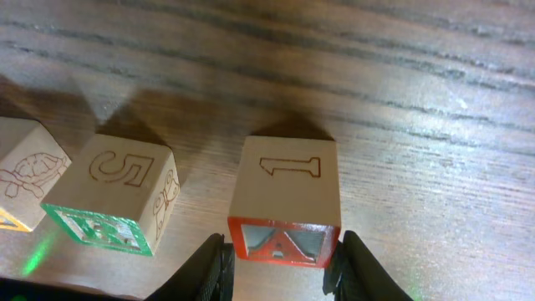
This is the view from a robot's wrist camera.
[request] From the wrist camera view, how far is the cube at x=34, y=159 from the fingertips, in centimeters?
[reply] about 9.0 cm
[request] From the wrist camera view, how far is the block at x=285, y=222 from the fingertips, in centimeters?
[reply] about 2.6 cm
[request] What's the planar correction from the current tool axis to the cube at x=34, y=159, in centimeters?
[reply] left 8.4 cm and up 2.7 cm
